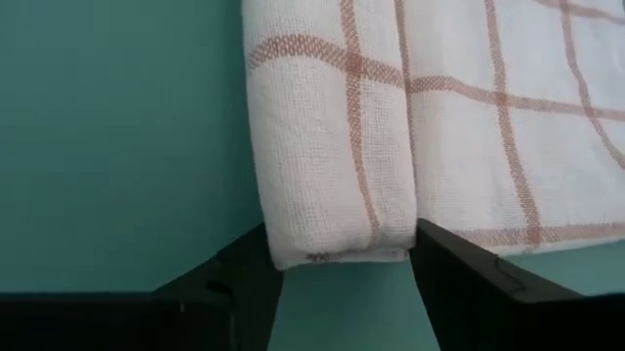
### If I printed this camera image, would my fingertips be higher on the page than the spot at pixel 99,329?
yes

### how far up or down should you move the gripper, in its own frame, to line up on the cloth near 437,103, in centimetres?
up 3.8

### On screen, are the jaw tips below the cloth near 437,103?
yes

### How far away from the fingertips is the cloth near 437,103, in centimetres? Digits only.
6.9

